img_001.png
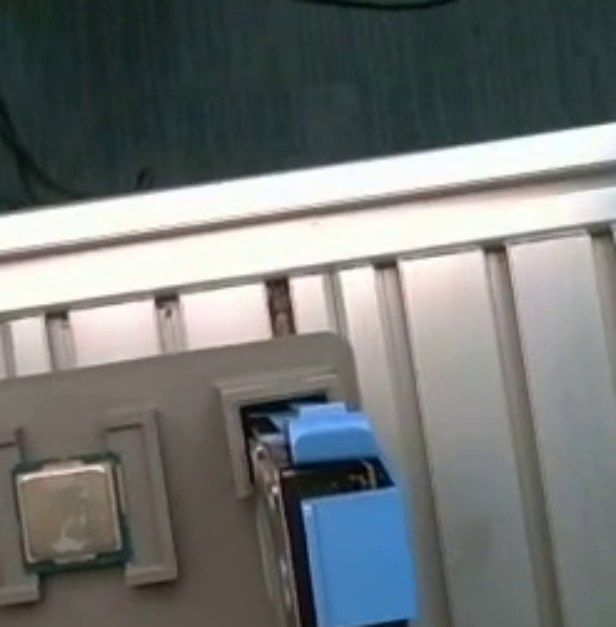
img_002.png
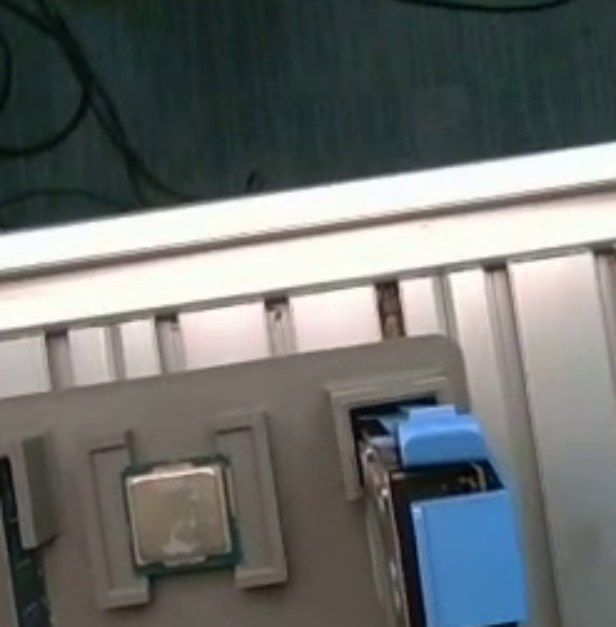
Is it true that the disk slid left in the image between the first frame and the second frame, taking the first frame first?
no
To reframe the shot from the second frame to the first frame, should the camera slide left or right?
right
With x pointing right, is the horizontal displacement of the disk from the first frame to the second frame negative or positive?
positive
